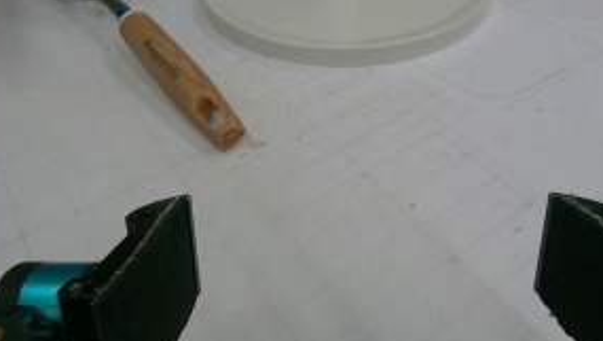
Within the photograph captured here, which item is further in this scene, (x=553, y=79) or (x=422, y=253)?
(x=553, y=79)

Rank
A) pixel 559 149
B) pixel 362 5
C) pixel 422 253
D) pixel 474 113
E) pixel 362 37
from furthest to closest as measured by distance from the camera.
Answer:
pixel 362 5 → pixel 362 37 → pixel 474 113 → pixel 559 149 → pixel 422 253

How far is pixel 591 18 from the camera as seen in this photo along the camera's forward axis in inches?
11.89

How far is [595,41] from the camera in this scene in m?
0.282

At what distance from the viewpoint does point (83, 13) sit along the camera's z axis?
34.3 cm

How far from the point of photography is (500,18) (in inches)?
12.13

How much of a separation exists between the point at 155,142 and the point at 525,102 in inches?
7.74

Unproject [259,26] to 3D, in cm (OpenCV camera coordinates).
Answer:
(-2.6, -8.9, 29.4)

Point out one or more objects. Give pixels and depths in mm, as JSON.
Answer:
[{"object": "whisk handle", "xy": [178, 77], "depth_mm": 246}]

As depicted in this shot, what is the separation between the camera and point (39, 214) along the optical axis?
0.210 meters

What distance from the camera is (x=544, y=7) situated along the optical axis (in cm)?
31.5

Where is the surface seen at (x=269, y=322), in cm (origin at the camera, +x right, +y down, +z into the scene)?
(-1.2, 5.6, 16.6)

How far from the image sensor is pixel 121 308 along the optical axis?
0.070m

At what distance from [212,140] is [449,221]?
12.0cm

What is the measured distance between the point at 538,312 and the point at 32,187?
227 millimetres

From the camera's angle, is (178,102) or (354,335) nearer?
(354,335)

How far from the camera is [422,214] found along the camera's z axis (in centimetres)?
19.7
